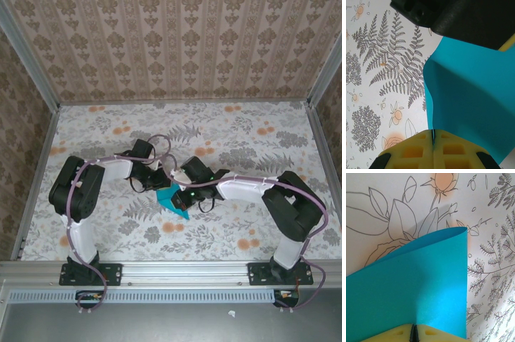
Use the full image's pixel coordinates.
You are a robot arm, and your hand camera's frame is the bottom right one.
- If I'm the end effector, what's the offset to the paper near (401, 288) from my fingertips?
- That's 0.3 inches left, 1.2 inches up and 0.1 inches back.
